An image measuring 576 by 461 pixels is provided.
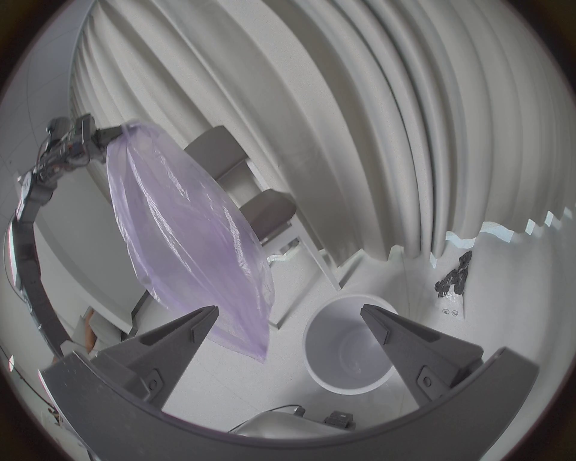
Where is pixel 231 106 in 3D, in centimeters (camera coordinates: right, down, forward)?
(-20.2, -44.0, 43.7)

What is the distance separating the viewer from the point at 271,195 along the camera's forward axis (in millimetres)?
572

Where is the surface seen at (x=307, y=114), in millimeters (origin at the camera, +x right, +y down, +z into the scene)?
(57, -335, 381)

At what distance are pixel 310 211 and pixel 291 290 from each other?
17.27 inches

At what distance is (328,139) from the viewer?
39.2 cm

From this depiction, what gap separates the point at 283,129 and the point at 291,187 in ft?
0.578

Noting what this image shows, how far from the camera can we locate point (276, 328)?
62.0 cm

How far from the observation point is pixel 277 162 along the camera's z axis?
1.423 feet

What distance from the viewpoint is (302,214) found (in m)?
0.557

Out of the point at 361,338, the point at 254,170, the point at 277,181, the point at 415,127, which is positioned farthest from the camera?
the point at 254,170

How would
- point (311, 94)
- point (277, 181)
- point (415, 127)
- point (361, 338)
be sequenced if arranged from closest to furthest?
point (415, 127) < point (311, 94) < point (361, 338) < point (277, 181)

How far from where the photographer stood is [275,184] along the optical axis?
607 mm

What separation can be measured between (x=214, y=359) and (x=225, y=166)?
977 millimetres

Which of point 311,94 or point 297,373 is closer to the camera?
point 311,94

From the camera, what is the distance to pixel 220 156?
597 millimetres

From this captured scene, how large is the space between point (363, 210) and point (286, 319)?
56.2 cm

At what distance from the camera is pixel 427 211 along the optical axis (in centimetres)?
35.2

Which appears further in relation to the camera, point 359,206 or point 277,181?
point 277,181

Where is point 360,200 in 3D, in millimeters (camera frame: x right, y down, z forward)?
(230, -98, 464)

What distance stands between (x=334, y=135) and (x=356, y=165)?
9.9 centimetres

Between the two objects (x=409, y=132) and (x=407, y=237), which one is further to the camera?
(x=407, y=237)

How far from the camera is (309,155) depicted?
0.451 metres

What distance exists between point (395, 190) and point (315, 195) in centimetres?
26.4
